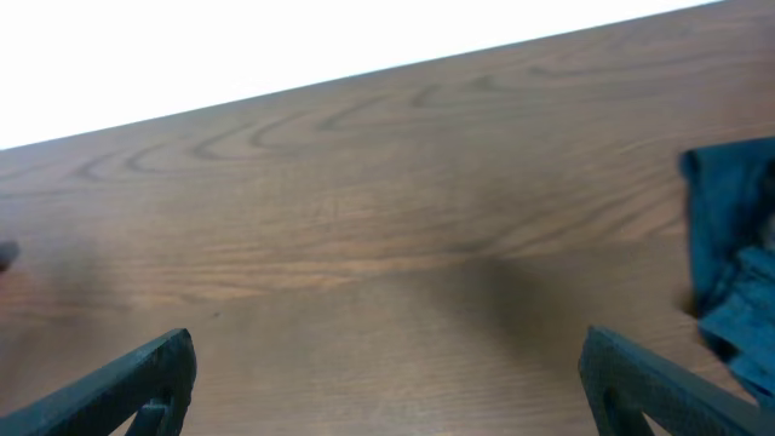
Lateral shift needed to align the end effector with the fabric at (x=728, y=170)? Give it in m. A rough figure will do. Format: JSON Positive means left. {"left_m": -0.33}
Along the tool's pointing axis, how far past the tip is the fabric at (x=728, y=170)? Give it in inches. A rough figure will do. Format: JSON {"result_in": 11}
